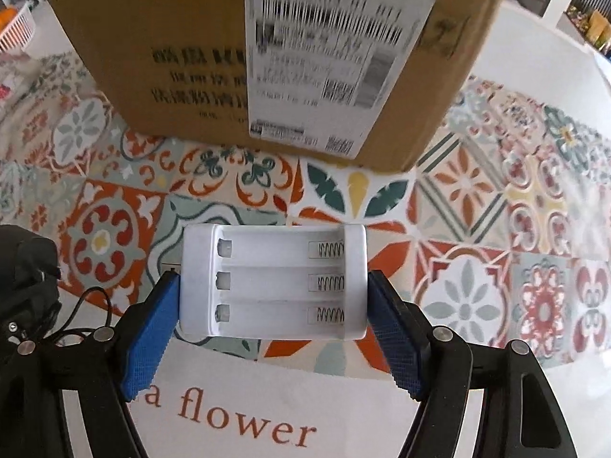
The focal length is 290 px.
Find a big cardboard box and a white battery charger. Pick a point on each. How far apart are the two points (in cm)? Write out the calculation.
Big cardboard box: pixel (191, 27), depth ≈ 12.4 cm
White battery charger: pixel (273, 280), depth ≈ 11.5 cm
Difference across the image ≈ 12.4 cm
Depth difference = 12.4 - 11.5 = 0.9 cm
Distance = √(difference across the image² + depth difference²) = √(12.4² + 0.9²) = 12.4 cm
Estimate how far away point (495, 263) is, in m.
0.172
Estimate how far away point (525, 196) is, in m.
0.189
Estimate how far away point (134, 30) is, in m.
0.129
